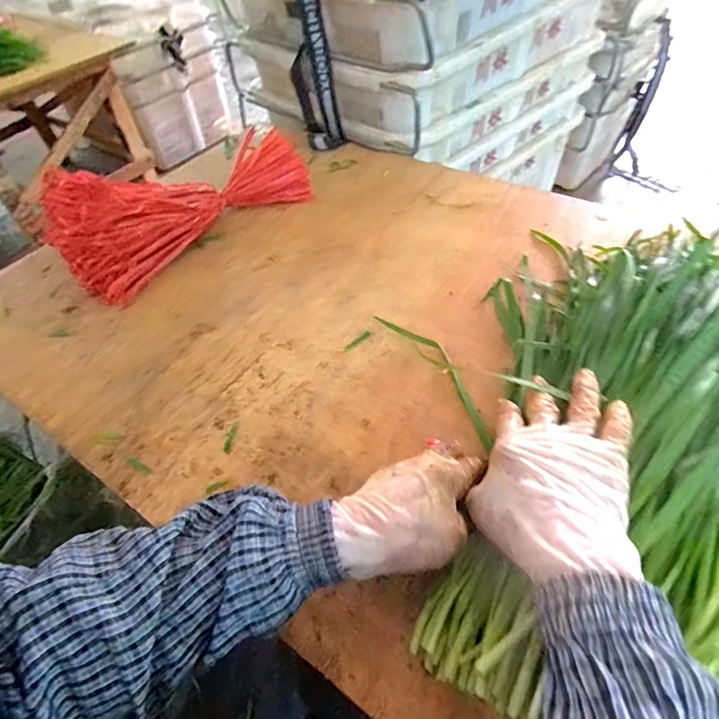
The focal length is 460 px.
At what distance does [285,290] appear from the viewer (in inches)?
21.36

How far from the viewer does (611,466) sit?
274mm

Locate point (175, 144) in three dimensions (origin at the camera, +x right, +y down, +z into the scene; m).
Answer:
(-0.655, -0.765, 1.646)

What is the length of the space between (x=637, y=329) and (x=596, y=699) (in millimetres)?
271

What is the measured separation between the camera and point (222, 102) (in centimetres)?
174.6

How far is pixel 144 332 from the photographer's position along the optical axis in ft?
1.660

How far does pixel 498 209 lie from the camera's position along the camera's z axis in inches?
24.15

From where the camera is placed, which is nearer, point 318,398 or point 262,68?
point 318,398

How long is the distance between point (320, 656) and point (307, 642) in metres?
0.012

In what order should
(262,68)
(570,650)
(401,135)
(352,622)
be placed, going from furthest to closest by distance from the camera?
(262,68) → (401,135) → (352,622) → (570,650)

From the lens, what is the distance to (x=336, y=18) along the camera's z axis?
0.685 meters

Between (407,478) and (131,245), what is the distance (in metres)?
0.442

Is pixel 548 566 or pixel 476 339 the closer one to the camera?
pixel 548 566

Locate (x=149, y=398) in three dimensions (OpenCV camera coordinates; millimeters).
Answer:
(-203, 37, 447)

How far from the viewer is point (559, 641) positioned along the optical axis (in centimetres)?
20.5

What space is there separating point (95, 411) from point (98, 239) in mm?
205

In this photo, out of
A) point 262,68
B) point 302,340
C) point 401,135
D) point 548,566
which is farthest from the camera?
point 262,68

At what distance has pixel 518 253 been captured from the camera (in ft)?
1.769

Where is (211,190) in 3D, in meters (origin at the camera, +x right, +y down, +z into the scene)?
(-0.198, -0.226, 0.621)

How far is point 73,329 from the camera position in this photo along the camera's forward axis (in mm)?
513

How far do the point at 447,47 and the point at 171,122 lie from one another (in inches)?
47.80

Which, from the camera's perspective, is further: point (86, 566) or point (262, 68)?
point (262, 68)

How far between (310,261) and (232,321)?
12.6 centimetres
